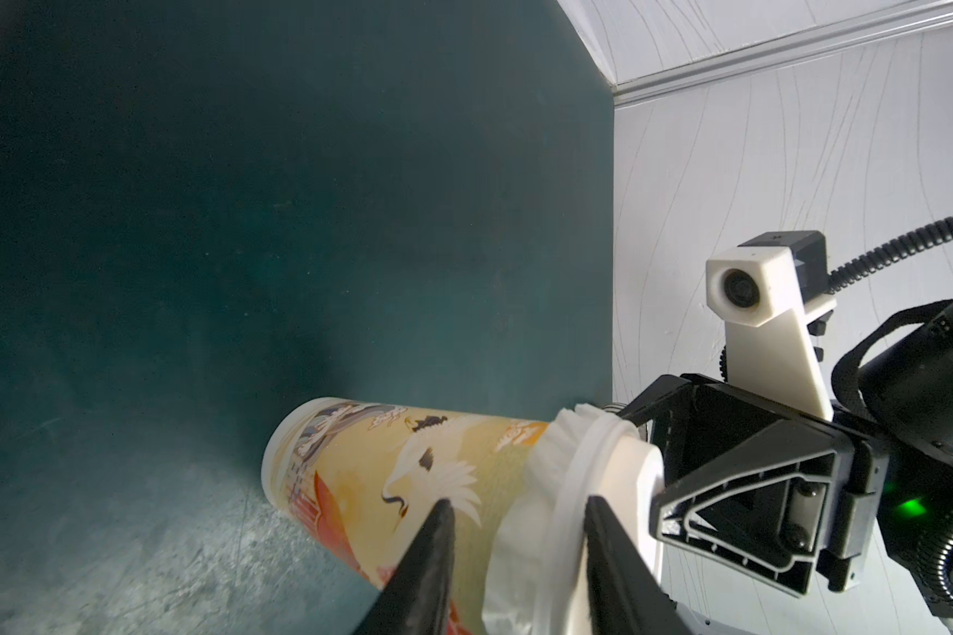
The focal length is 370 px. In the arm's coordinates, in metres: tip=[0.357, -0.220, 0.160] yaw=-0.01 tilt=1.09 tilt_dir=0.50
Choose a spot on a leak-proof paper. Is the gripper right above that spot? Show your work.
Leak-proof paper: at (513, 543)
Spot straight below the gripper: (519, 526)
Gap right in the picture ≈ 0.000 m
Gap up in the picture ≈ -0.005 m
Picture right, in the arm's axes = (cos(yaw), sin(yaw)) = (cos(-0.01), sin(-0.01)) = (1.000, -0.010)
Picture up, in the arm's axes = (-sin(yaw), cos(yaw)) = (0.010, 1.000)
Move = gap right × picture right + gap up × picture up = 0.000 × (1.000, -0.010) + (-0.005) × (0.010, 1.000) = (0.000, -0.005) m
Target = tip + move = (0.357, -0.220) + (0.000, -0.005) = (0.357, -0.225) m
Distance to move = √(0.000² + (-0.005)²) = 0.005 m
Lined up (within 0.02 m)? 0.005 < 0.02, so yes
